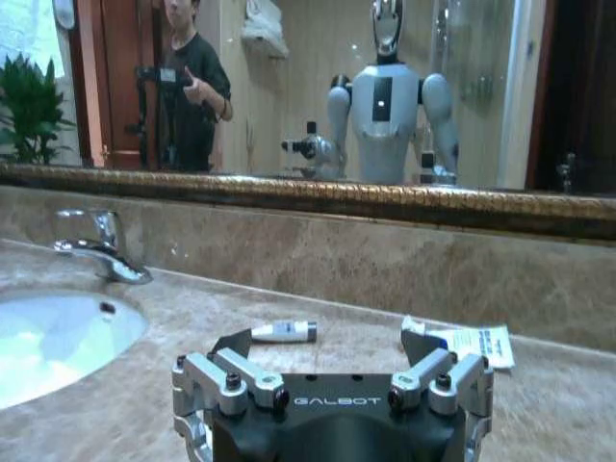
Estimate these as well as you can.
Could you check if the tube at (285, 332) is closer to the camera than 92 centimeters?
Yes
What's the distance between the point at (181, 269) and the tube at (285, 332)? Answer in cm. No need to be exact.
That's roughly 43 centimeters.
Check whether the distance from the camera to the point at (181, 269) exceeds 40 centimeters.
Yes
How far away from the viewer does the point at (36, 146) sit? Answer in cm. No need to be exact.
About 116 centimeters from the camera.
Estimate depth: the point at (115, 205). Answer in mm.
Maybe 895 millimeters.
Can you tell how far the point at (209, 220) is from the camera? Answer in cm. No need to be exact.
Depth: 79 centimeters.
